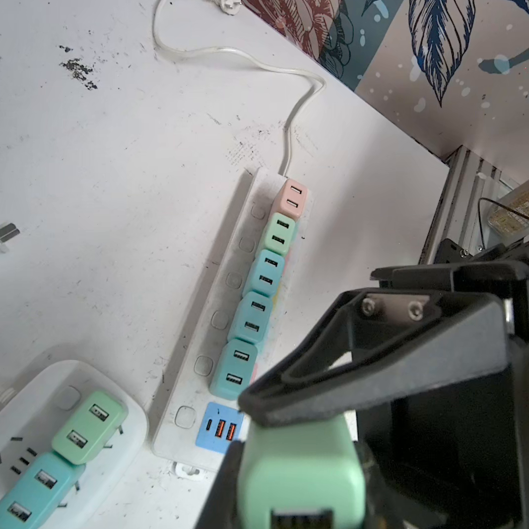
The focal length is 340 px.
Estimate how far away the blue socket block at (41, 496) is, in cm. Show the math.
Real size ~ 2.8 cm
Endpoints: (19, 478), (55, 508)
Size in pixels = sqrt((55 - 19)**2 + (508 - 478)**2) = 47 px
Distance = focal length * real size / size in pixels = 340 * 2.8 / 47 = 20.3 cm
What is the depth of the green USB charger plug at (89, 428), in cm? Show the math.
Real size ~ 2.8 cm
Endpoints: (72, 414), (106, 442)
Size in pixels = sqrt((106 - 72)**2 + (442 - 414)**2) = 44 px
Distance = focal length * real size / size in pixels = 340 * 2.8 / 44 = 21.6 cm
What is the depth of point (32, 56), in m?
0.386
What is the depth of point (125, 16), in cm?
45.4
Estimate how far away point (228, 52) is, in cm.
49.4
